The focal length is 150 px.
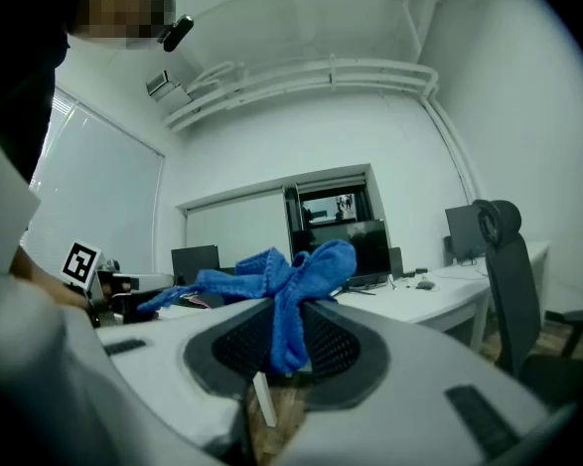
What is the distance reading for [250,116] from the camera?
151.3cm

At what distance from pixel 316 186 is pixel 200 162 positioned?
141.4 cm

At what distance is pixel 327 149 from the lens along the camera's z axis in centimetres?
127.7

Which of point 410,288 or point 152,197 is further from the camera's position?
point 152,197

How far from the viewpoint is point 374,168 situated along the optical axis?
1.175m

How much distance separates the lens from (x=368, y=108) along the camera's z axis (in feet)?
4.136

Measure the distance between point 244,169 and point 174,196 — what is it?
3.170ft

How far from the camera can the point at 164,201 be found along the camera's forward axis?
1371 millimetres

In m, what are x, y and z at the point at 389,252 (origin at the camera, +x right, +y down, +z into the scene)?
(0.739, 0.155, 1.010)

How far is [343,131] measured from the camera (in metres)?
1.275

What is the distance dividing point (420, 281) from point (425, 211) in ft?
2.288

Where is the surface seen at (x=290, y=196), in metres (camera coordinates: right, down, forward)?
(-0.011, -0.381, 1.522)

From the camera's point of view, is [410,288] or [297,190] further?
[297,190]

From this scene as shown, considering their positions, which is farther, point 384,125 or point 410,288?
point 384,125

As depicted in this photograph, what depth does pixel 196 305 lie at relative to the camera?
907 mm

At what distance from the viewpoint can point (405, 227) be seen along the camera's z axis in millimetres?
1078

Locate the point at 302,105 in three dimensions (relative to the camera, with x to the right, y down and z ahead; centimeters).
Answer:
(12.8, -146.9, 140.9)

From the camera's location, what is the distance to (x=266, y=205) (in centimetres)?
147.1

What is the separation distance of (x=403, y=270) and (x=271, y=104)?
2.262m

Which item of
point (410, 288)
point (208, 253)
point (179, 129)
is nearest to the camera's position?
point (410, 288)

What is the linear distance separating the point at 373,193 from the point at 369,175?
6.81 inches

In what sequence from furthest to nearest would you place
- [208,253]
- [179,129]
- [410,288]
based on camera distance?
[179,129] → [208,253] → [410,288]

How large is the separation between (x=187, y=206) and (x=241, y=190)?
765 millimetres
